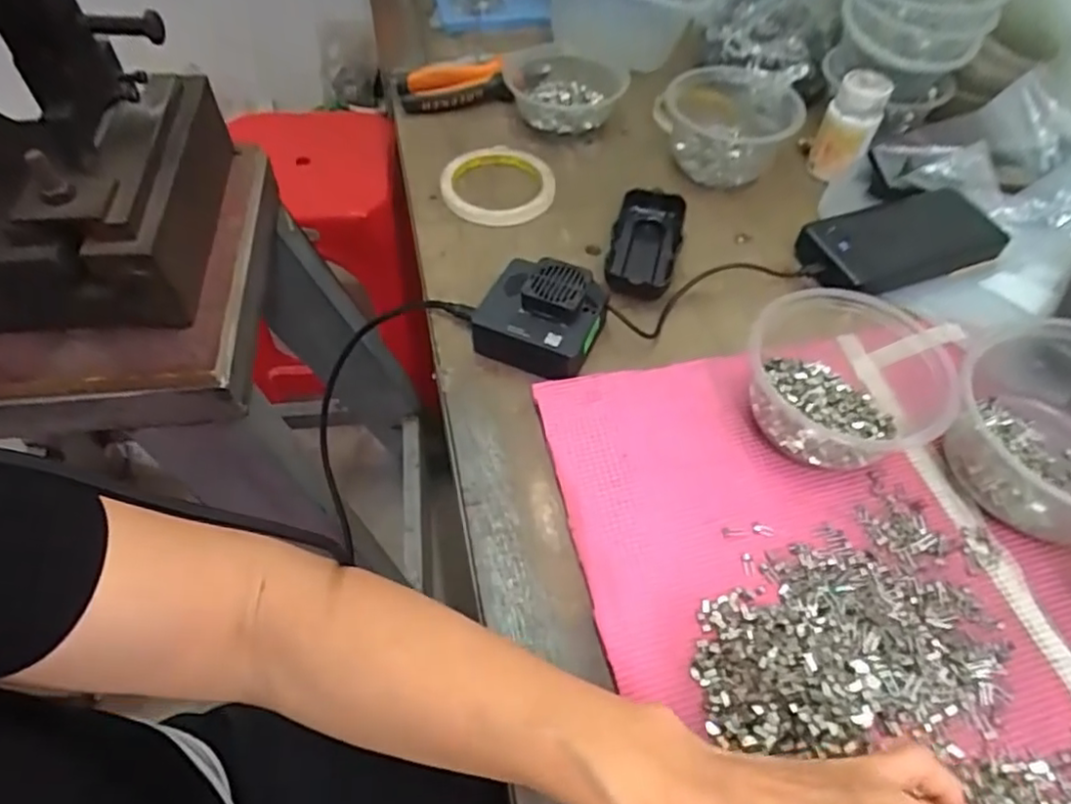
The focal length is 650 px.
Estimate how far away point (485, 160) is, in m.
0.562
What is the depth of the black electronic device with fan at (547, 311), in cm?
45.6
